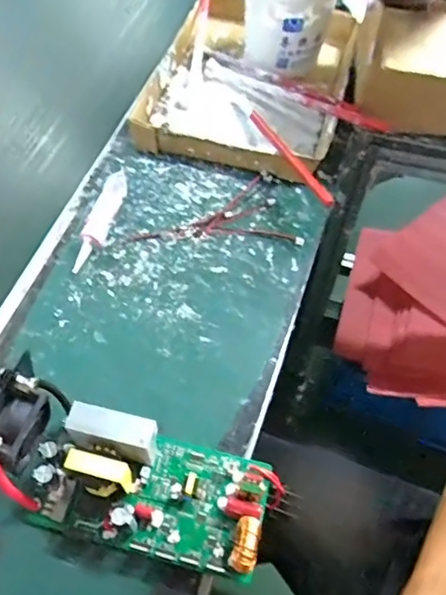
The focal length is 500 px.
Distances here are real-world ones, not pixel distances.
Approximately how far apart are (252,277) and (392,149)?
11.38 inches

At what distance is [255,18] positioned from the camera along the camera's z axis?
0.734 meters

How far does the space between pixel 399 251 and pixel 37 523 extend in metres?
0.952

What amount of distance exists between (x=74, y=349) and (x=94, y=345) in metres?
0.019

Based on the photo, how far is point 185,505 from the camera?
402 millimetres

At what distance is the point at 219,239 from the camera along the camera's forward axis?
567 mm

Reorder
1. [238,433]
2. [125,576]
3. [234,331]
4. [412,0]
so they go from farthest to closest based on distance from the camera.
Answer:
[412,0], [234,331], [238,433], [125,576]

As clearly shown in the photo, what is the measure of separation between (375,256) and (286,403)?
1.331ft

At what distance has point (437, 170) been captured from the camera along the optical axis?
2.263 ft

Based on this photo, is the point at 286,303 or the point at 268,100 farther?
the point at 268,100

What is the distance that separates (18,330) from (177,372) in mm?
169

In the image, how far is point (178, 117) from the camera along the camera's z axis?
2.270 feet

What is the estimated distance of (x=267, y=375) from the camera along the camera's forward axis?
479mm

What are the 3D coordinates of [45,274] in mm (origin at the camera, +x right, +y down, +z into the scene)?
(-192, -24, 531)

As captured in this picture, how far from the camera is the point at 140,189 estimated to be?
2.003ft

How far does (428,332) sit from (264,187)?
57.8 centimetres

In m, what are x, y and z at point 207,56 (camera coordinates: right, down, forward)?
(-0.025, -0.335, 0.738)

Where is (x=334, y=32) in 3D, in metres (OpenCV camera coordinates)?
(0.169, -0.408, 0.838)

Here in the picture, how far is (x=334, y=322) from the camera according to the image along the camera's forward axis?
1342 mm

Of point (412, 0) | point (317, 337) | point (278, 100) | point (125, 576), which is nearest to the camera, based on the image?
point (125, 576)

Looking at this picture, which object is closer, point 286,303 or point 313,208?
point 286,303

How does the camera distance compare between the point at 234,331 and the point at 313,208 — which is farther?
the point at 313,208

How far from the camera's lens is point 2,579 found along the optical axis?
37.1 cm
